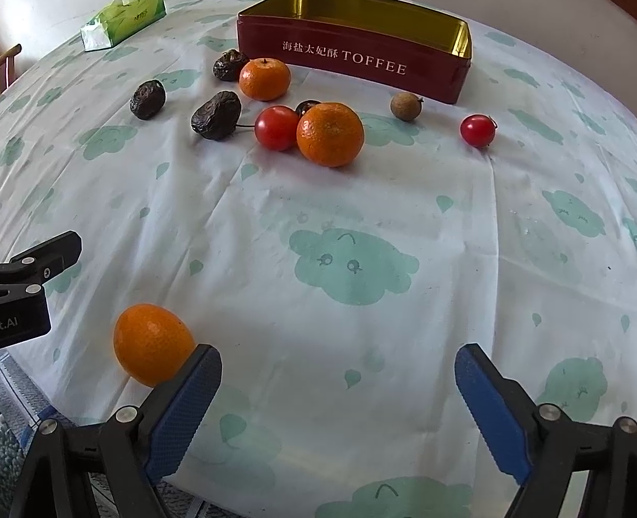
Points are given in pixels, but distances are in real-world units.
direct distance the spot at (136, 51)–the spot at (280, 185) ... 360 mm
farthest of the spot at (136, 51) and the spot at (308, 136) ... the spot at (136, 51)
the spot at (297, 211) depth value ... 182 mm
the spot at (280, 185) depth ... 191 mm
